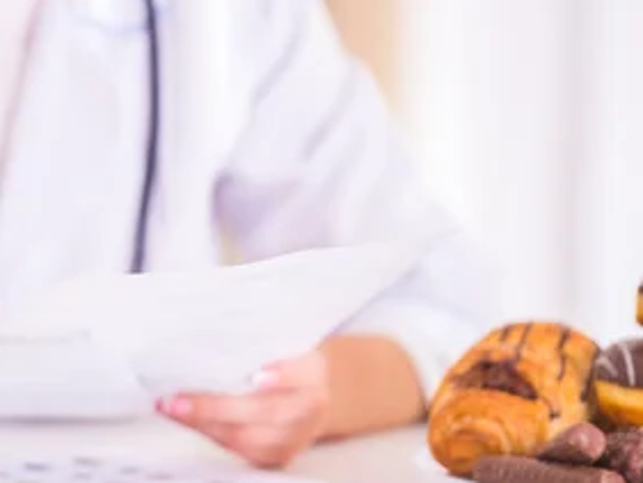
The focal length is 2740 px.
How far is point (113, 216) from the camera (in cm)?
174.9
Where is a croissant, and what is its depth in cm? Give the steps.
Pixel: (511, 394)
Edge pixels: (431, 447), (593, 342)
Apparent size = sqrt((593 - 431)^2 + (447 - 342)^2) = 193 px
Physical size ≈ 8.8 cm
Depth = focal length * physical size / apparent size = 2740 * 8.8 / 193 = 124.9 cm
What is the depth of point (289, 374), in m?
1.367
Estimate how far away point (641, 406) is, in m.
1.222
